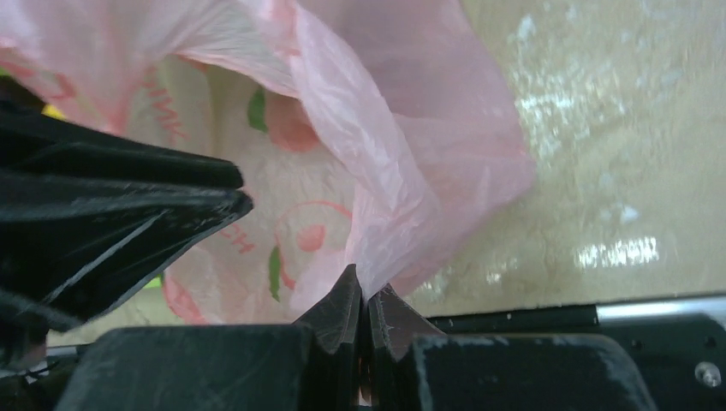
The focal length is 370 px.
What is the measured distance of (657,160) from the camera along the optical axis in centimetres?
24.5

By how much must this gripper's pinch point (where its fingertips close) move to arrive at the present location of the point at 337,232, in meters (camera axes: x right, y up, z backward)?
(-0.025, 0.008, -0.156)

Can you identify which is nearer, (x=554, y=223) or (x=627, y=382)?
(x=627, y=382)

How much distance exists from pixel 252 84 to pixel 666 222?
334mm

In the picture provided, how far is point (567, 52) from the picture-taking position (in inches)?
10.07

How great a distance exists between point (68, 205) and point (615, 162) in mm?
301

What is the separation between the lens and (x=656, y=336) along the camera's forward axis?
10.01 inches

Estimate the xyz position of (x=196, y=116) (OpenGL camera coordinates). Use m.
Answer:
(-0.142, 0.077, -0.301)

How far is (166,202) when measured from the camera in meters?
0.140

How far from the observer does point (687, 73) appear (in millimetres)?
232

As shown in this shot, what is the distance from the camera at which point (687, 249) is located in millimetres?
246

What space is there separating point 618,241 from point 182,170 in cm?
27.9

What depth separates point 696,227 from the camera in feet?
0.795

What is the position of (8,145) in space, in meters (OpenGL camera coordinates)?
(-0.118, 0.021, -0.120)

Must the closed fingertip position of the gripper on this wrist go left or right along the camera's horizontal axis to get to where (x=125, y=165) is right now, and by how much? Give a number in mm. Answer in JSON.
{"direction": "left", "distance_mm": 93}

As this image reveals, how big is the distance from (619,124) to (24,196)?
31.2cm

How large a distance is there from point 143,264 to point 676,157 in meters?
0.315

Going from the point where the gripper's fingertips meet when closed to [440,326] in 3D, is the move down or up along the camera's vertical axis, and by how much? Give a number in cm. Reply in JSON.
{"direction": "down", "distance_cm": 7.3}

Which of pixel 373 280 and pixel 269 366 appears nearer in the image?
pixel 269 366

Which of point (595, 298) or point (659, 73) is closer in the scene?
point (659, 73)

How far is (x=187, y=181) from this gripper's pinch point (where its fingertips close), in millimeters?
87

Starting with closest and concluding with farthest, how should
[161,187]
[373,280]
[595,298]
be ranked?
[373,280]
[161,187]
[595,298]

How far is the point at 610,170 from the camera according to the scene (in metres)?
0.256

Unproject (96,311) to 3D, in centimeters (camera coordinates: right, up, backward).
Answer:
(-11.2, -4.1, -15.0)

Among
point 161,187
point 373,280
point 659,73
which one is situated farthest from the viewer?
point 659,73

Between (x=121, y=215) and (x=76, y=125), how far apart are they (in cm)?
3.7

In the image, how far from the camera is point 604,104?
9.93 inches
